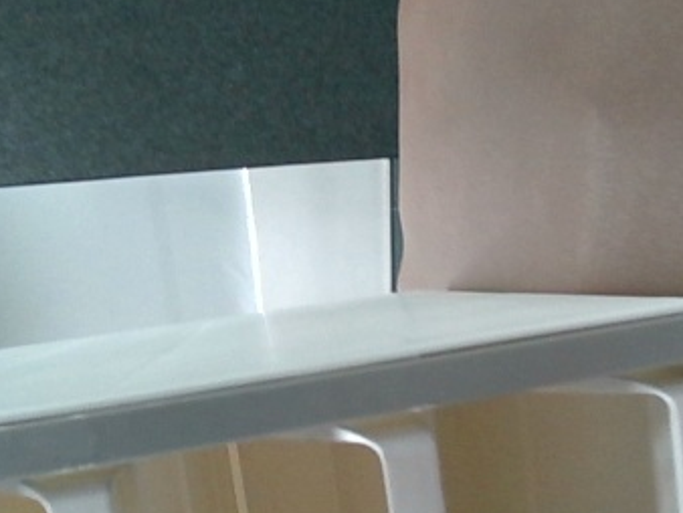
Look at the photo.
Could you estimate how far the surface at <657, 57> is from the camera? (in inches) It's 8.9 inches away.
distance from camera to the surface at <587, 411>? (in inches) I'd estimate 8.5 inches.
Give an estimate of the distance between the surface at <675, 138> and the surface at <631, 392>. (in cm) Close to 7.9 centimeters.
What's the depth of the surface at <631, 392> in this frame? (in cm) It's 19.0 centimeters away.
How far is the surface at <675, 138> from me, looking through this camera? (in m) Depth: 0.221 meters.
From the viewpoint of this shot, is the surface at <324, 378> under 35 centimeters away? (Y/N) Y.
